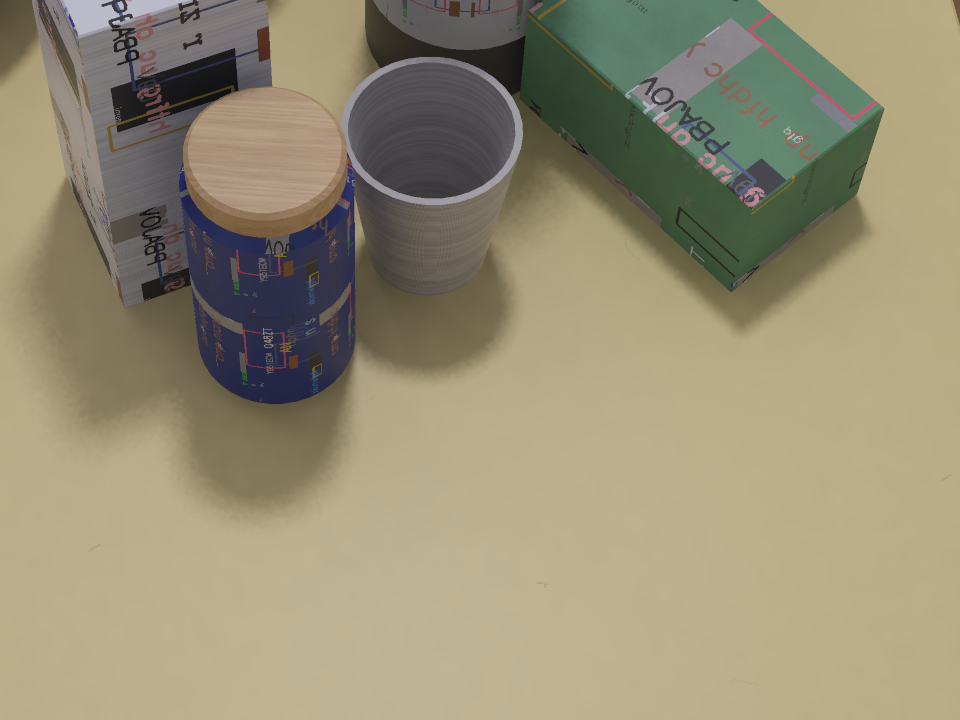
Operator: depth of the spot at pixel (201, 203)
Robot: Somewhere near 33.2 inches.
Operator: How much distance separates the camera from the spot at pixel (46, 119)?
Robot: Estimated at 40.2 inches.
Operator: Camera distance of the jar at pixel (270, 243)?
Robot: The jar at pixel (270, 243) sits about 33.4 inches away.
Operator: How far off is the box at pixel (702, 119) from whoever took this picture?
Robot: The depth is 37.7 inches.
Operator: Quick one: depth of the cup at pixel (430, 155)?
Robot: Its depth is about 38.7 inches.
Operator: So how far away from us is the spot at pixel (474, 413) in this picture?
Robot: It's roughly 37.6 inches from the lens.
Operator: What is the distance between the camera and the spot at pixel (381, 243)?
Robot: About 37.5 inches from the camera.
